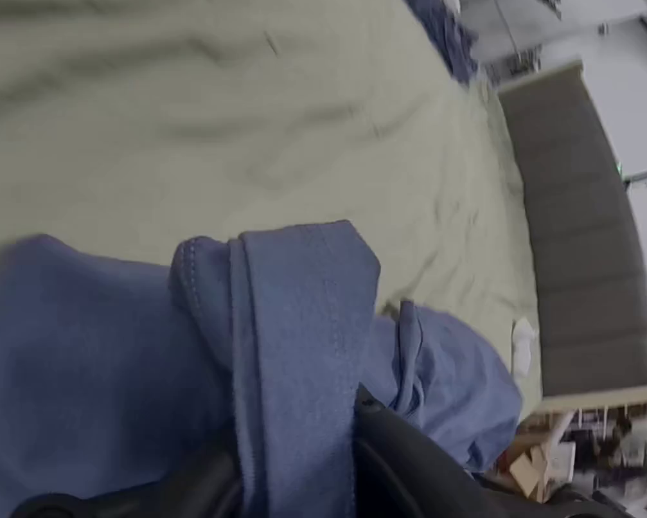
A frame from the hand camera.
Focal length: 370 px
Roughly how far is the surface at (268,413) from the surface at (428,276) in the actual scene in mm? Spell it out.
three hundred fifty-four millimetres
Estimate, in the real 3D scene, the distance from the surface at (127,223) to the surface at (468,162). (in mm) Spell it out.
six hundred thirty-nine millimetres
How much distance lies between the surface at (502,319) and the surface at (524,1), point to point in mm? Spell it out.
three thousand one hundred seventy-two millimetres
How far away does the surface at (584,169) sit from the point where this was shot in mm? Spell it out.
nine hundred thirty-one millimetres
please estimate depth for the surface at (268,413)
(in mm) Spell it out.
seventy-two millimetres
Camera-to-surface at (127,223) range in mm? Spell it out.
one hundred fifty-seven millimetres
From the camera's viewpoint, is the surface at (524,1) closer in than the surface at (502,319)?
no
